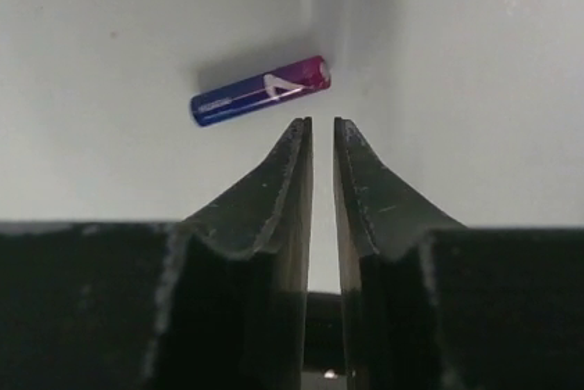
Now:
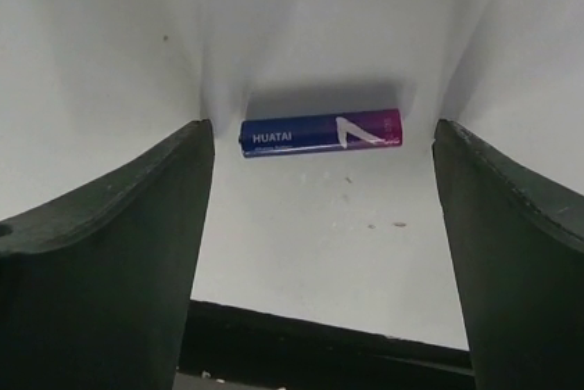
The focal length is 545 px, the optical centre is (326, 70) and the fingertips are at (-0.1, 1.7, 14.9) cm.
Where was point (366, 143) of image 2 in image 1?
[295, 92]
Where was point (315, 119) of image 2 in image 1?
[249, 81]
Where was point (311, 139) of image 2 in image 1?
[247, 100]
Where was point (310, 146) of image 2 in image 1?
[248, 105]
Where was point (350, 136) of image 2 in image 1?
[279, 90]
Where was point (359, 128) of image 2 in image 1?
[286, 81]
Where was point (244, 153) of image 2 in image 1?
[199, 123]
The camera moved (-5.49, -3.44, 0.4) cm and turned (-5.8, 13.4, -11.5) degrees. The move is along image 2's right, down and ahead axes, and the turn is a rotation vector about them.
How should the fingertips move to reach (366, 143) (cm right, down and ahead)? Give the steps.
Same point in image 1: (295, 92)
Lens distortion: small
With the camera's turn undone = (295, 92) rotated by (5.8, -13.4, 11.5) degrees = (165, 17)
Shift in x = 165 - 366 = -201 px
Pixels from centre = 165 - 326 = -161 px
Depth = (focal length * move right - pixels from centre * move ahead) / shift = (545 * (-5.49) - (-161) * 0.4) / (-201) = (-2992.05 - (-64.4)) / (-201) = -2927.65 / (-201) = 14.6 cm
Right of the camera = (x - centre x) * depth / focal length = (366 - 326) * 14.6 / 545 = 1.1 cm
Down from the camera = (y - centre y) * depth / focal length = (143 - 70) * 14.6 / 545 = 2.0 cm
Offset = (right, down, depth) - fingertips = (1.1, 2.0, 14.6) - (-0.1, 1.7, 14.9) = (1.2, 0.3, -0.3) cm
Between the fingers? yes
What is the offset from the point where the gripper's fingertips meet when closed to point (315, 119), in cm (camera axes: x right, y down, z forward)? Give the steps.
Same point in image 1: (249, 81)
Lens distortion: small
With the camera's turn undone = (249, 81) rotated by (5.8, -13.4, 11.5) degrees = (117, -5)
Shift in x = 117 - 315 = -198 px
Pixels from centre = 117 - 326 = -209 px
Depth = (focal length * move right - pixels from centre * move ahead) / shift = (545 * (-5.49) - (-209) * 0.4) / (-198) = (-2992.05 - (-83.6)) / (-198) = -2908.45 / (-198) = 14.7 cm
Right of the camera = (x - centre x) * depth / focal length = (315 - 326) * 14.7 / 545 = -0.3 cm
Down from the camera = (y - centre y) * depth / focal length = (119 - 70) * 14.7 / 545 = 1.3 cm
Offset = (right, down, depth) - fingertips = (-0.3, 1.3, 14.7) - (-0.1, 1.7, 14.9) = (-0.2, -0.4, -0.2) cm
Between the fingers? yes
